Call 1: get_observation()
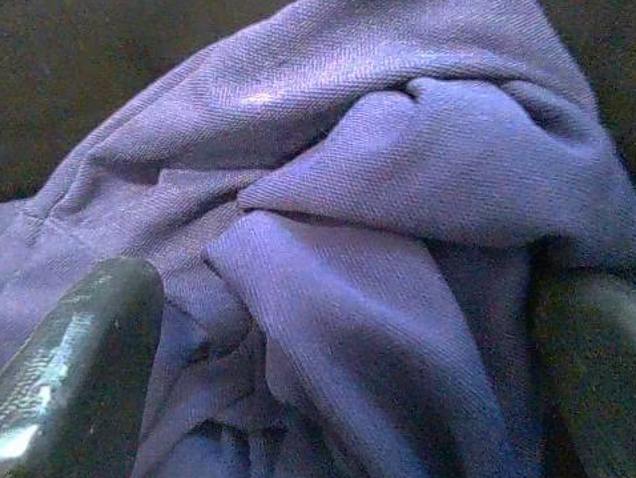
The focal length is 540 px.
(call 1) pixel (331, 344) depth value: 8.3 cm
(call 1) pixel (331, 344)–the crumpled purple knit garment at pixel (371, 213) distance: 2.1 cm
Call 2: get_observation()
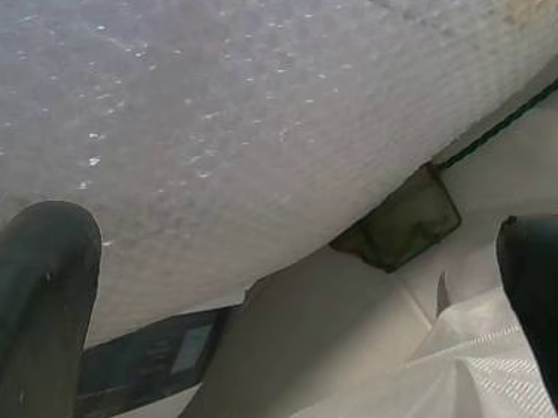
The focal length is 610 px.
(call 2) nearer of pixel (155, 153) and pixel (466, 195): pixel (155, 153)
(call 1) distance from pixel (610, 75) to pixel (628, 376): 5.4 cm
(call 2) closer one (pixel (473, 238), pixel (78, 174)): pixel (78, 174)
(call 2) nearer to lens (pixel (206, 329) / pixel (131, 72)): pixel (131, 72)
